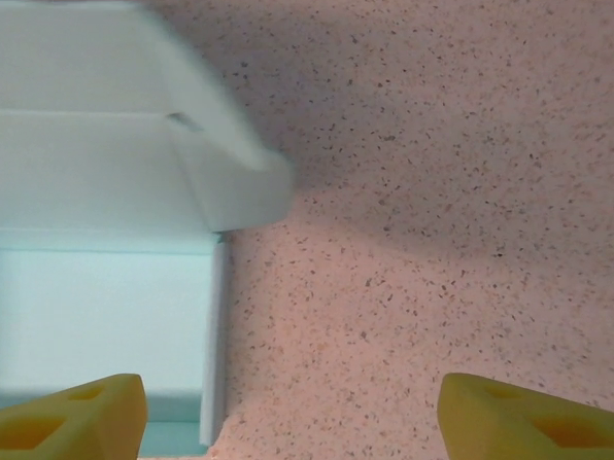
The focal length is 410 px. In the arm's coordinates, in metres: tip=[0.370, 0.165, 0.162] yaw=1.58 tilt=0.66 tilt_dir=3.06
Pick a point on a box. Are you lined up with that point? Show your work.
Box: pixel (109, 162)
Where the gripper would land, going straight down: (273, 351)
Error right in the image ≈ -0.058 m
Error up in the image ≈ 0.071 m
Image right, in the arm's axes = (cos(yaw), sin(yaw)) = (cos(1.58), sin(1.58)) = (-0.009, 1.000)
Image up, in the arm's axes = (-sin(yaw), cos(yaw)) = (-1.000, -0.009)
Move = error right × image right + error up × image up = -0.058 × (-0.009, 1.000) + 0.071 × (-1.000, -0.009) = (-0.070, -0.059) m
Target = tip + move = (0.370, 0.165) + (-0.070, -0.059) = (0.300, 0.106) m
Distance to move = √((-0.070)² + (-0.059)²) = 0.092 m
Lined up (within 0.02 m)? 0.092 ≥ 0.02, so no
